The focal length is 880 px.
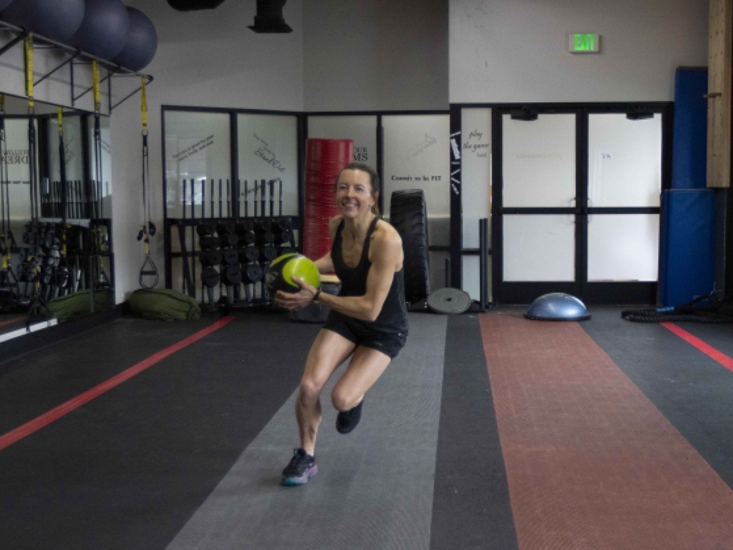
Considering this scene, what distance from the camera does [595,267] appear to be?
8625 mm

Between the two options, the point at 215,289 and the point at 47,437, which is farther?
the point at 215,289

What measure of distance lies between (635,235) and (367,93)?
3.15 metres

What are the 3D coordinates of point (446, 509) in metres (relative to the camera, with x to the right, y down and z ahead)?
(0.29, 0.85, 3.15)

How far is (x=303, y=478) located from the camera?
3420 millimetres

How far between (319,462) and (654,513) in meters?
1.39

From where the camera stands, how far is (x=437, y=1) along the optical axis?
9.32 metres

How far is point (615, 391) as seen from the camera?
4974mm

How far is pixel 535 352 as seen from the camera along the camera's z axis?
6238 millimetres

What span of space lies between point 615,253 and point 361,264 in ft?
19.1

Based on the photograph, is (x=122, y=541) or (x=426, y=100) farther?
(x=426, y=100)

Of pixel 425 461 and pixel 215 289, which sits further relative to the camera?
pixel 215 289

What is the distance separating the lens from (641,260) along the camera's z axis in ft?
28.2

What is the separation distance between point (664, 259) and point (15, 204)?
5698mm

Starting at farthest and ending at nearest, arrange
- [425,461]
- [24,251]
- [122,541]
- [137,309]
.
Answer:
[137,309], [24,251], [425,461], [122,541]

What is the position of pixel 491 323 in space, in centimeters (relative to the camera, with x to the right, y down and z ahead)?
(109, 42, 764)

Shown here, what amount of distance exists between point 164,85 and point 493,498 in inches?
248

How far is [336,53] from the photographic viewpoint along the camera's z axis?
931 centimetres

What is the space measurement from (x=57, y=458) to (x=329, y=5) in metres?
6.66

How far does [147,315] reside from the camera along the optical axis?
314 inches

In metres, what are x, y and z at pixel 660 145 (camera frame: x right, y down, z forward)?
(2.88, -1.27, 8.50)

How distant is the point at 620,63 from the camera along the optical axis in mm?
8415

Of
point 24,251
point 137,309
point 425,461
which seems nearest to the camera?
point 425,461
